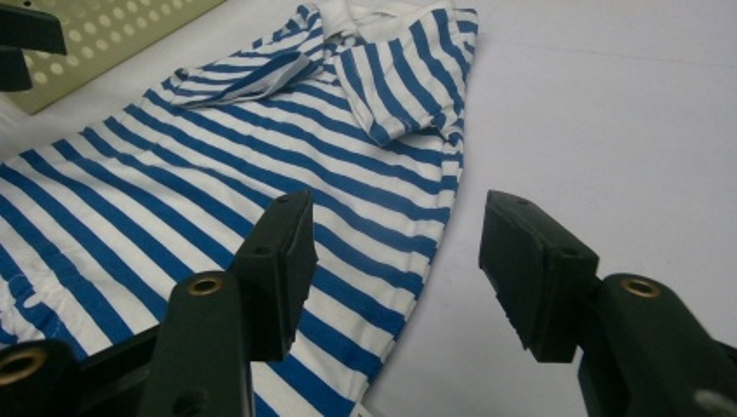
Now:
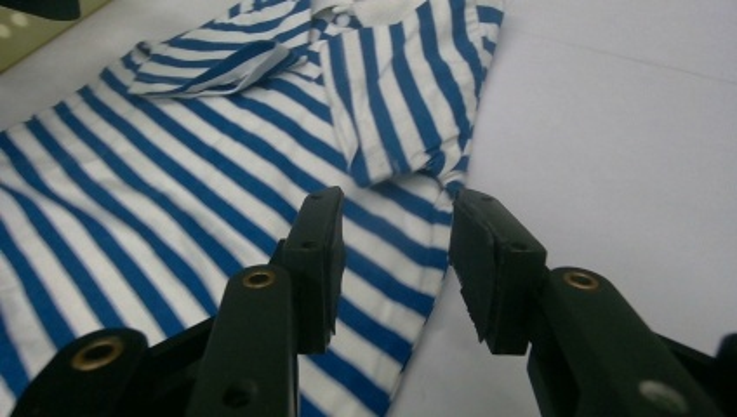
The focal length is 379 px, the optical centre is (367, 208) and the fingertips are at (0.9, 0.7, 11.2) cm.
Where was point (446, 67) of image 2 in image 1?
[438, 62]
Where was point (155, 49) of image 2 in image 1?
[192, 73]
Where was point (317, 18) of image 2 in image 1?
[328, 42]
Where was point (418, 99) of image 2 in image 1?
[418, 85]
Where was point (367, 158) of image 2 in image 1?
[383, 125]
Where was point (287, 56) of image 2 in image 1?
[308, 65]
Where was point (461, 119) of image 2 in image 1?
[454, 94]
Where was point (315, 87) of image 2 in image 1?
[332, 87]
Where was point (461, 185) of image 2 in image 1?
[461, 136]
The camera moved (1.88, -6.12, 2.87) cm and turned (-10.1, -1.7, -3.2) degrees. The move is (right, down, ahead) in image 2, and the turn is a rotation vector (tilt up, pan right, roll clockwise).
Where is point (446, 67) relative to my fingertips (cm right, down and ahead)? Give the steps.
In image 1: (438, 62)
Lens distortion: small
Corrected for the turn = (438, 62) rotated by (10.1, 1.7, 3.2) degrees = (468, -17)
Disparity in y = -17 - 67 = -84 px
Pixels from centre = -17 - 208 = -225 px
Depth = (focal length * move down - pixels from centre * move ahead) / disparity = (379 * (-6.12) - (-225) * 2.87) / (-84) = (-2319.48 - (-645.75)) / (-84) = -1673.73 / (-84) = 19.9 cm
Right of the camera = (x - centre x) * depth / focal length = (446 - 367) * 19.9 / 379 = 4.1 cm
Down from the camera = (y - centre y) * depth / focal length = (67 - 208) * 19.9 / 379 = -7.4 cm
From the fingertips = (right, down, depth) - fingertips = (4.1, -7.4, 19.9) - (0.9, 0.7, 11.2) = (3.2, -8.1, 8.7) cm
Would the fingertips close on that exact spot? no
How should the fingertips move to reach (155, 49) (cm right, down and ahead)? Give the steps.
In image 1: (192, 73)
Lens distortion: small
Corrected for the turn = (192, 73) rotated by (10.1, 1.7, 3.2) degrees = (201, -16)
Disparity in y = -16 - 49 = -65 px
Pixels from centre = -16 - 208 = -224 px
Depth = (focal length * move down - pixels from centre * move ahead) / disparity = (379 * (-6.12) - (-224) * 2.87) / (-65) = (-2319.48 - (-642.88)) / (-65) = -1676.6 / (-65) = 25.8 cm
Right of the camera: about -14.6 cm
Down from the camera: about -10.9 cm
From the fingertips = (right, down, depth) - fingertips = (-14.6, -10.9, 25.8) - (0.9, 0.7, 11.2) = (-15.5, -11.6, 14.6) cm
Would the fingertips close on that exact spot? no
